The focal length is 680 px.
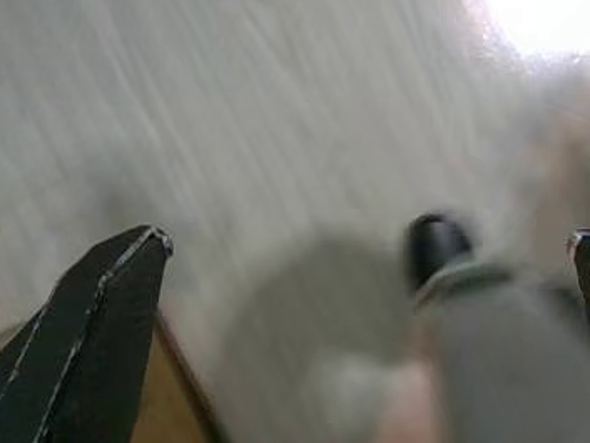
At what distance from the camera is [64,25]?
26.84 inches

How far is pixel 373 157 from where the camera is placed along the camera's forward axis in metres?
0.677

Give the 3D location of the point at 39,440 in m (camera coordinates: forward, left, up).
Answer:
(0.067, 0.024, -0.021)

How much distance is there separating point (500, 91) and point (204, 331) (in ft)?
1.276

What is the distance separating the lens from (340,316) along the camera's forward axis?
70.7cm

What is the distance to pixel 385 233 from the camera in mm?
685

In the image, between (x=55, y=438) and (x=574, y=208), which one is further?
(x=574, y=208)

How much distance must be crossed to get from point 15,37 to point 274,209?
314mm

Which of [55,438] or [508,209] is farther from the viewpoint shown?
[508,209]

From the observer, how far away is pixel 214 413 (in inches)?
29.42

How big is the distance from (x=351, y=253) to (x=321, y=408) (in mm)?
174

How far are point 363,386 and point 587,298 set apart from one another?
0.634 m

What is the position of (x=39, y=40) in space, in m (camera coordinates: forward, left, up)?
(0.687, 0.256, 0.182)

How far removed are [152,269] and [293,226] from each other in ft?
1.946

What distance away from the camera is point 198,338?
0.733 meters

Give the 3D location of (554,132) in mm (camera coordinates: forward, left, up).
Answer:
(644, -251, 86)

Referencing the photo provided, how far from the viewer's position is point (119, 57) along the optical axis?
2.252 ft

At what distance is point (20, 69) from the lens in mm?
696

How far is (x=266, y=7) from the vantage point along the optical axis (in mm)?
651

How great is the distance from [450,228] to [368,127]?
0.419 ft
